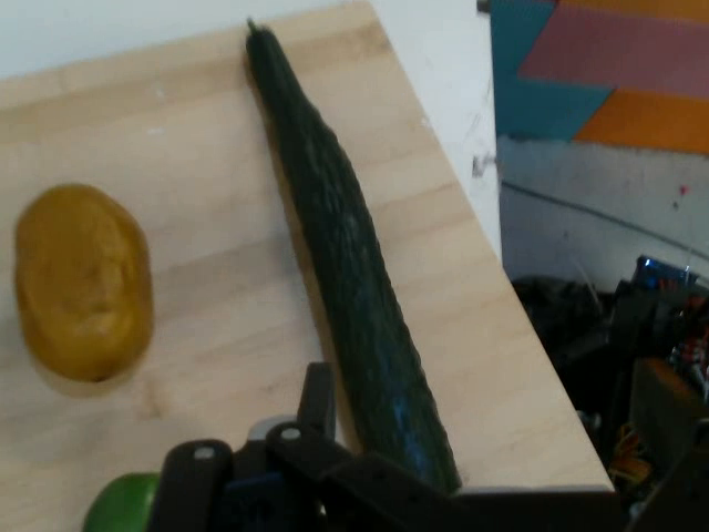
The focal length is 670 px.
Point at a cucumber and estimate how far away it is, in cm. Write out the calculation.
Pixel: (355, 300)
Endpoints: (314, 269), (380, 246)
Size in the image = sqrt((380 - 314)**2 + (269 - 246)**2) = 70 px
True size ~ 3.5 cm
Distance = focal length * true size / size in the image = 670 * 3.5 / 70 = 33.5 cm
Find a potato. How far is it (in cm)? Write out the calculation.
Pixel: (83, 284)
Endpoints: (76, 184), (89, 381)
Size in the image = sqrt((89 - 76)**2 + (381 - 184)**2) = 197 px
True size ~ 8.9 cm
Distance = focal length * true size / size in the image = 670 * 8.9 / 197 = 30.3 cm
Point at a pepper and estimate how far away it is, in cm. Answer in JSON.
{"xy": [116, 505], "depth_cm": 25.4}
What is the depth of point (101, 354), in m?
0.28
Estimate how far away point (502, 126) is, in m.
1.04
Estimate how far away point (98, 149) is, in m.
0.37
